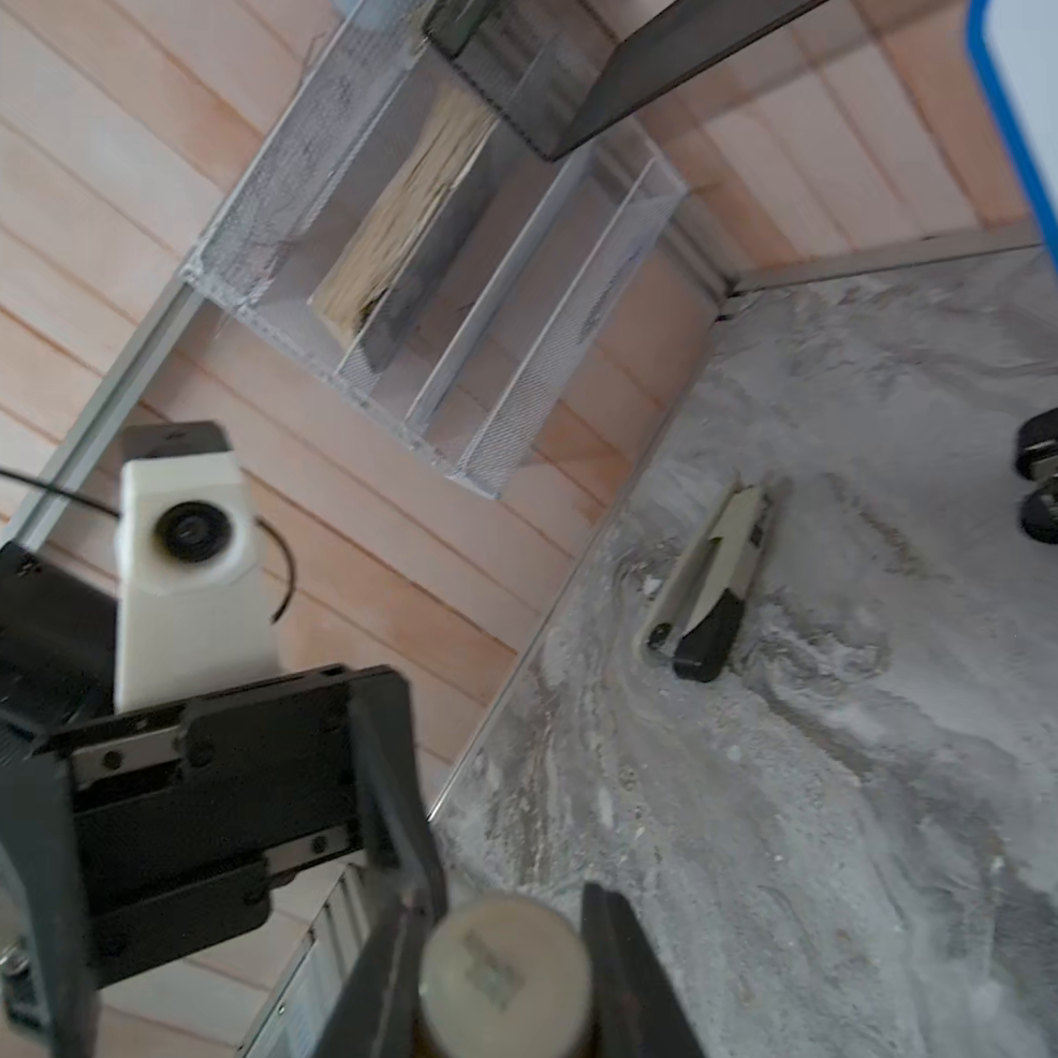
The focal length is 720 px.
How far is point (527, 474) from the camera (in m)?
0.749
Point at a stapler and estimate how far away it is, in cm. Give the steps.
Position in the image: (698, 610)
Endpoints: (673, 669), (749, 485)
Size in the image = √((749 - 673)² + (669 - 485)²) = 199 px
Real size ≈ 14.9 cm
Distance = focal length · real size / size in the image = 720 · 14.9 / 199 = 53.9 cm
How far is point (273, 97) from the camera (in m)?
0.597
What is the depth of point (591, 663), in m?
0.640
